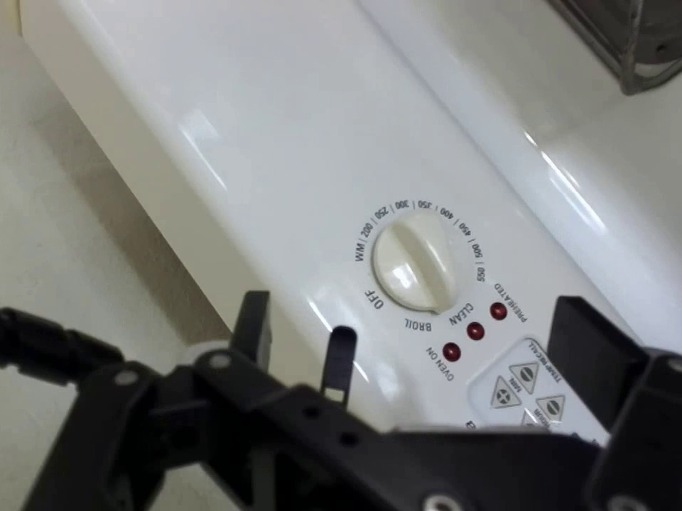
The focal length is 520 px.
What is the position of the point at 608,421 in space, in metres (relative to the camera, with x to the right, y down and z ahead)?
(0.066, 0.041, 0.134)

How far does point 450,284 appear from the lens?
265mm

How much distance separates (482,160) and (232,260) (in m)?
0.15

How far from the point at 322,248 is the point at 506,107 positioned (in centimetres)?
23.1

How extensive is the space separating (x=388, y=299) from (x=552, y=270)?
0.10 meters

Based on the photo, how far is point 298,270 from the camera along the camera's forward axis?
25.3 centimetres

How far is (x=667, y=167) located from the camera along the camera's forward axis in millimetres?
367

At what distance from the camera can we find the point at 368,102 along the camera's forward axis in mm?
294

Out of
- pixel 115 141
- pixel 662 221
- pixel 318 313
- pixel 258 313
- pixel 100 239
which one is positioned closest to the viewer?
pixel 258 313

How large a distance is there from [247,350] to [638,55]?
352 mm

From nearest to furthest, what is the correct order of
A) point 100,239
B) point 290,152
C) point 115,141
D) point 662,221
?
point 290,152
point 115,141
point 662,221
point 100,239

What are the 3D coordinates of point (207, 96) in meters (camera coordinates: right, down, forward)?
(-0.070, -0.084, 0.270)

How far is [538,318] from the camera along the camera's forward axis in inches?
10.93

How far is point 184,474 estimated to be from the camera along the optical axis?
1.205 ft

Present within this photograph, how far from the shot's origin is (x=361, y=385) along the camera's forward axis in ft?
0.80

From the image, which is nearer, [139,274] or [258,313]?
[258,313]

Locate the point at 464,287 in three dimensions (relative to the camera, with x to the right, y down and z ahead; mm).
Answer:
(63, 16, 272)

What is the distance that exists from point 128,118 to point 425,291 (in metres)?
0.18

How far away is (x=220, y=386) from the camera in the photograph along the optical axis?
0.10 metres

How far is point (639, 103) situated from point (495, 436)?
34.5cm

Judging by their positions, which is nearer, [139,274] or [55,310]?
[55,310]

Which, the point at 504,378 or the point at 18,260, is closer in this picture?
the point at 504,378

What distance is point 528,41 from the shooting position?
0.39 metres
